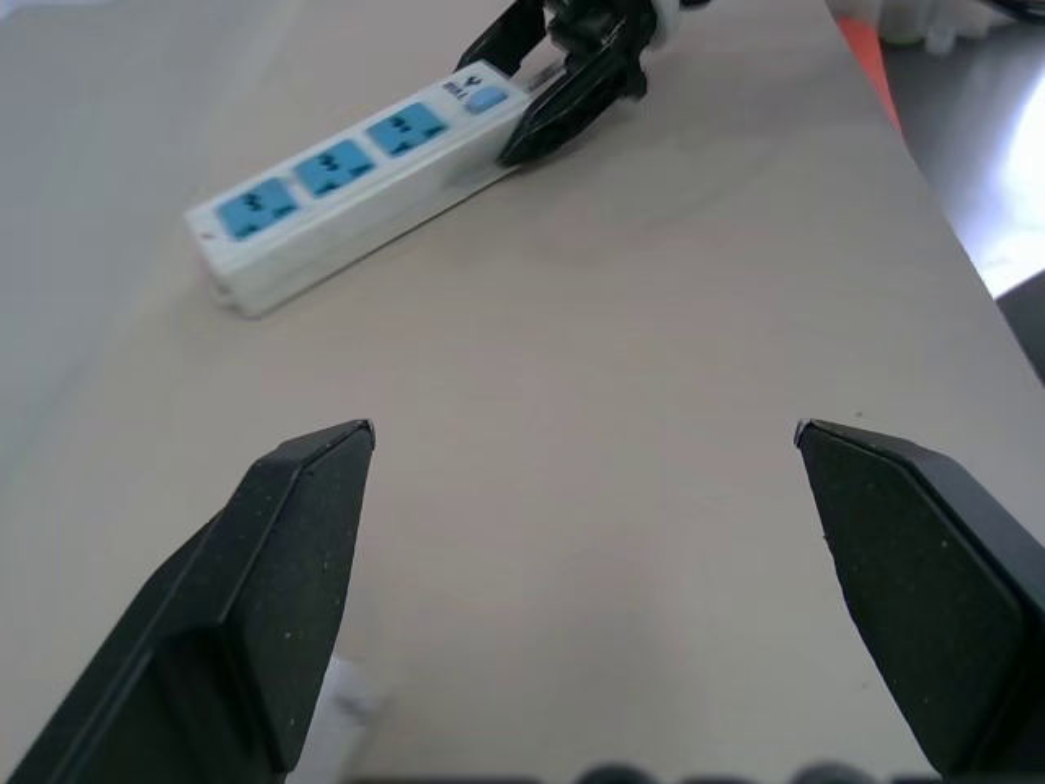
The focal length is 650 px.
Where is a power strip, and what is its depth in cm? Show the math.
Pixel: (324, 208)
Opposite edges: (210, 270), (526, 106)
Size in the image = √((526 − 210)² + (270 − 106)²) = 356 px
Real size ≈ 16.1 cm
Distance from the camera = focal length × real size ÷ size in the image = 650 × 16.1 ÷ 356 = 29.4 cm
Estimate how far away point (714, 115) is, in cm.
32.9
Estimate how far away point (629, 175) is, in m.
0.31
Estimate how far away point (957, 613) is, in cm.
6.6
